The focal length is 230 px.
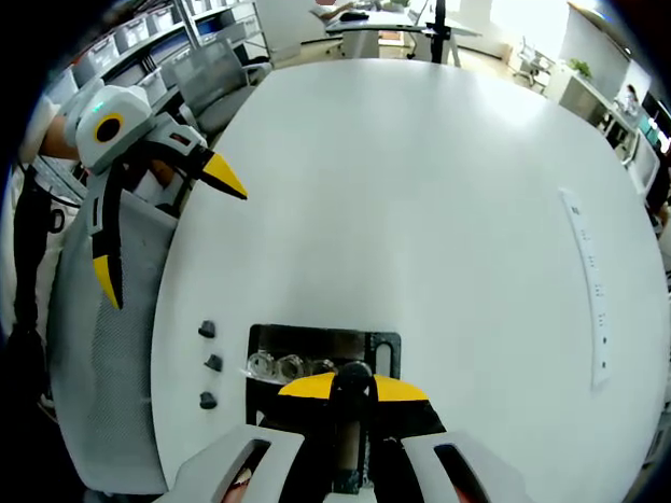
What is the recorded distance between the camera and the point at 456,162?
0.828 feet

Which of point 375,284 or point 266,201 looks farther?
point 266,201

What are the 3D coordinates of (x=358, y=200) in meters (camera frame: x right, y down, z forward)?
(0.024, -0.055, 0.244)

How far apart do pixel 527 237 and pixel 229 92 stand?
6.125 feet

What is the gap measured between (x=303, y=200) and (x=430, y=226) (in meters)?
0.141

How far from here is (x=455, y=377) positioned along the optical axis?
159mm

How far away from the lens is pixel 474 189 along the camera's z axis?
233 mm

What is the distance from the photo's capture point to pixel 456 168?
0.814 ft

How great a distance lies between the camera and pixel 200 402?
16.4 cm

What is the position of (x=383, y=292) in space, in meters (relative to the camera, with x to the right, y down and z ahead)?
(0.044, 0.037, 0.200)

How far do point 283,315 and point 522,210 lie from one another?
0.999 ft

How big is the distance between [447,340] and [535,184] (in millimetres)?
267

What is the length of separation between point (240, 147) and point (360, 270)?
28.1cm

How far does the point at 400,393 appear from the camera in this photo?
79 millimetres

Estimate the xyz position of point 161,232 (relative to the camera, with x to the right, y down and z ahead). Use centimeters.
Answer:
(-25.6, -3.3, 26.3)

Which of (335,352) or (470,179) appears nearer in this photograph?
(335,352)

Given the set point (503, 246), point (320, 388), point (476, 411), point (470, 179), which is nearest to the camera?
point (320, 388)

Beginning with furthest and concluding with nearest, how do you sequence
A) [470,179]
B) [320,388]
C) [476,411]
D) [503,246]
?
[470,179] > [503,246] > [476,411] > [320,388]

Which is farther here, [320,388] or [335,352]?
[335,352]

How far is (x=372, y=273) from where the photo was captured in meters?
0.209

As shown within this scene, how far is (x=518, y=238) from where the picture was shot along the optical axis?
20.0cm

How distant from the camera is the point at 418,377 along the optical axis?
0.542 ft

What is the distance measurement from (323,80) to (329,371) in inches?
20.35
